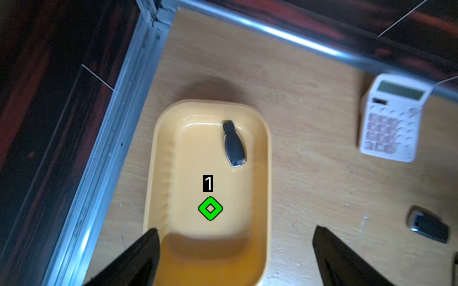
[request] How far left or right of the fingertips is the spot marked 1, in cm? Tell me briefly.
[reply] Looks like 4.1 centimetres to the left.
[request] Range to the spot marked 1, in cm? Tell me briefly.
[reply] Maybe 27.4 centimetres.
